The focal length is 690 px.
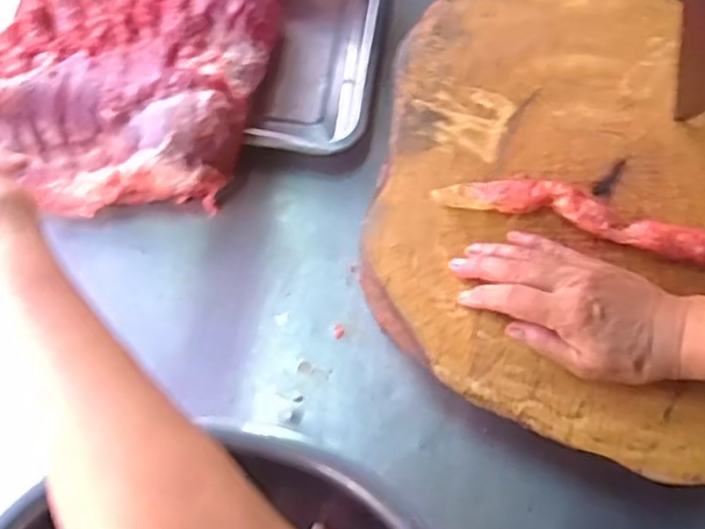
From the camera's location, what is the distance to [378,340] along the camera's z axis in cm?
63.6

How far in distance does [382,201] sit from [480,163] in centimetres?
8.8

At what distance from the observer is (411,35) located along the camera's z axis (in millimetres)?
623

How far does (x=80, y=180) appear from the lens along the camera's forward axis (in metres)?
0.621

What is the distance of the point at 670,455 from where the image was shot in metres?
0.514

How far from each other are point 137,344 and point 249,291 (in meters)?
0.111

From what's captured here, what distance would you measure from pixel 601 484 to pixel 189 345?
367mm

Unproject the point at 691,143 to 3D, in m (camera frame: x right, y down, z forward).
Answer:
(0.281, -0.103, 0.586)

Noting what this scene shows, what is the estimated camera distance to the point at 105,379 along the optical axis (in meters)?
0.326

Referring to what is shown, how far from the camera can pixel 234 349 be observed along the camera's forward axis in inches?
24.81

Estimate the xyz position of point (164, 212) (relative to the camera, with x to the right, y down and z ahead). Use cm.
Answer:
(-18.4, -5.2, 65.9)

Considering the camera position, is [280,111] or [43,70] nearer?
[43,70]

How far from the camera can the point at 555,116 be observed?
1.950 ft

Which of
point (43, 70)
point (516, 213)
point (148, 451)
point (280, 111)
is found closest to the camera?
point (148, 451)

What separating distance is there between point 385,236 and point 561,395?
0.175m

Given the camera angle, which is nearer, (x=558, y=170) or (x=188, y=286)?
(x=558, y=170)

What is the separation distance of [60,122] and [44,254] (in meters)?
0.286

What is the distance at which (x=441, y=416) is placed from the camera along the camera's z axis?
2.013ft

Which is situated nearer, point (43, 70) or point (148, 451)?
point (148, 451)

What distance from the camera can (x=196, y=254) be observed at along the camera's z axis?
655 millimetres

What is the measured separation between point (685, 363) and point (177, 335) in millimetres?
409

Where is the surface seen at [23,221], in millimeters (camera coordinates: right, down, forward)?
(-188, -25, 384)

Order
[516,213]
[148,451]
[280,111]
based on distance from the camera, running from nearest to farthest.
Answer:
[148,451]
[516,213]
[280,111]
